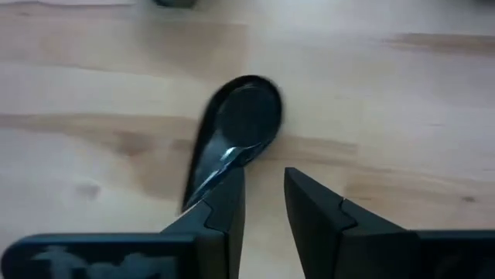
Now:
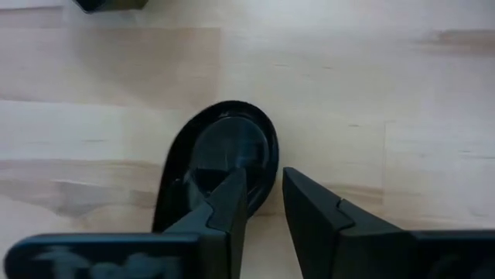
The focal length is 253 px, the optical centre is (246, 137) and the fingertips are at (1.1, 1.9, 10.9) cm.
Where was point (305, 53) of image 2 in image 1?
[306, 44]
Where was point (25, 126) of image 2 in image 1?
[96, 89]
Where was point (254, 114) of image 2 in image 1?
[267, 86]
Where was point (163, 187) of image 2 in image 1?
[198, 142]
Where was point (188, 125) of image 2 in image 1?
[219, 93]
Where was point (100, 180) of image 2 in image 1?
[151, 130]
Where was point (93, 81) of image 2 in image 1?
[150, 59]
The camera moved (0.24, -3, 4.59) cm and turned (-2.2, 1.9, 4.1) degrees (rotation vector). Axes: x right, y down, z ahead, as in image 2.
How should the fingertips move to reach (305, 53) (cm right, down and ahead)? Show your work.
Match in image 1: (306, 44)
Lens distortion: small
Corrected for the turn = (306, 44) rotated by (2.2, -1.9, -4.1) degrees = (291, 30)
Parallax in y = 30 - 53 = -23 px
Pixels from centre = 30 - 137 = -107 px
Depth = (focal length · move down - pixels from centre · move ahead) / parallax = (253 · (-3) - (-107) · 4.59) / (-23) = (-759 - (-491.13)) / (-23) = -267.87 / (-23) = 11.6 cm
Right of the camera = (x - centre x) · depth / focal length = (305 - 246) · 11.6 / 253 = 2.7 cm
Down from the camera = (y - centre y) · depth / focal length = (53 - 137) · 11.6 / 253 = -3.9 cm
Offset = (right, down, depth) - fingertips = (2.7, -3.9, 11.6) - (1.1, 1.9, 10.9) = (1.6, -5.8, 0.7) cm
Between the fingers? no
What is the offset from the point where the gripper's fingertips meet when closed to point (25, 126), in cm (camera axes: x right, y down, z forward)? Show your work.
Match in image 1: (96, 89)
Lens distortion: small
Corrected for the turn = (96, 89) rotated by (2.2, -1.9, -4.1) degrees = (80, 89)
Parallax in x = 80 - 25 = 55 px
Pixels from centre = 80 - 246 = -166 px
Depth = (focal length · move right - pixels from centre · move ahead) / parallax = (253 · 0.24 - (-166) · 4.59) / 55 = (60.72 - (-761.94)) / 55 = 822.66 / 55 = 15.0 cm
Right of the camera ≈ -13.3 cm
Down from the camera ≈ -0.6 cm
Offset = (right, down, depth) - fingertips = (-13.3, -0.6, 15.0) - (1.1, 1.9, 10.9) = (-14.4, -2.5, 4.1) cm
Between the fingers? no
